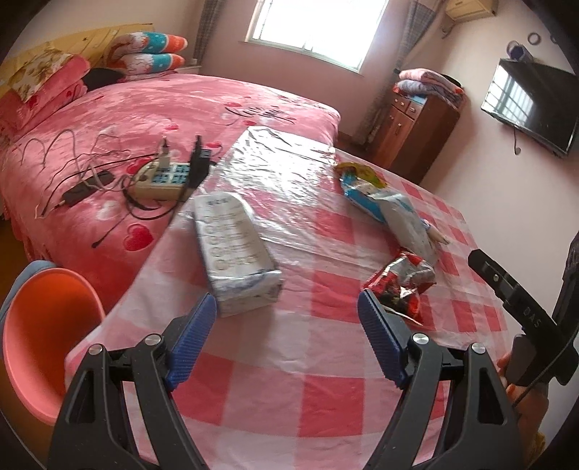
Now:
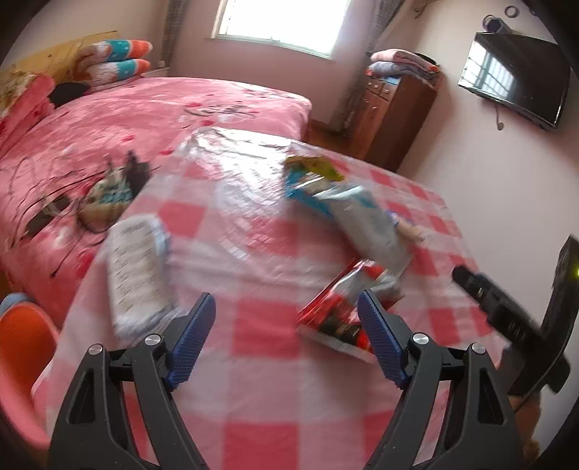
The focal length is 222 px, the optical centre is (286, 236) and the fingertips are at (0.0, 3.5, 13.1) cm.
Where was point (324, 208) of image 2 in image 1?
[376, 207]
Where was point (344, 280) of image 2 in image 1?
[394, 264]
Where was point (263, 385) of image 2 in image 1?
[337, 343]
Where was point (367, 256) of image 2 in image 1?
[408, 249]
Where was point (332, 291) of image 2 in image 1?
[386, 271]
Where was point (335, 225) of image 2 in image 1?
[382, 223]
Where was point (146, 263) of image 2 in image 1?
[239, 232]
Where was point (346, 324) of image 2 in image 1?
[398, 297]
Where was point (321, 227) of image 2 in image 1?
[370, 223]
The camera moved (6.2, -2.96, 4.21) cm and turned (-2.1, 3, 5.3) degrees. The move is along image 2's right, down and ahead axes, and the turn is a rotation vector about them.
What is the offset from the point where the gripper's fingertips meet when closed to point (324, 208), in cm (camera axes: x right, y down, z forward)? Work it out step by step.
In image 1: (376, 207)
Lens distortion: too large to triangulate
Estimated depth ≈ 26.8 cm
Right of the camera ≈ 4.7 cm
Down from the camera ≈ -3.5 cm
From the fingertips = (right, down, depth) - fingertips = (4.7, -3.5, 26.8) - (0.0, 3.5, 13.1) = (4.7, -7.0, 13.7) cm
If I closed now, would that point be between the fingertips? no
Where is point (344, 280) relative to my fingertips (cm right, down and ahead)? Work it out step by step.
In image 1: (394, 264)
Lens distortion: too large to triangulate
Estimated depth ≈ 20.3 cm
Right of the camera ≈ 5.5 cm
Down from the camera ≈ 4.2 cm
From the fingertips = (right, down, depth) - fingertips = (5.5, 4.2, 20.3) - (0.0, 3.5, 13.1) = (5.5, 0.7, 7.2) cm
If I closed now, would that point be between the fingertips? no
